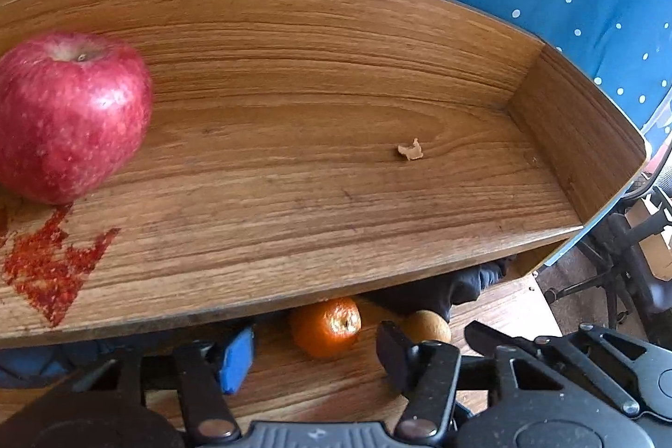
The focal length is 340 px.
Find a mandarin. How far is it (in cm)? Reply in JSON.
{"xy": [326, 326], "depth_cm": 15.1}
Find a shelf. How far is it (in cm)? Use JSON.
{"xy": [315, 201], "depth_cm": 13.2}
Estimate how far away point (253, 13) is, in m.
0.120
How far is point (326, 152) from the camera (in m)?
0.147
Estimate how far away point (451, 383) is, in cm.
7.6
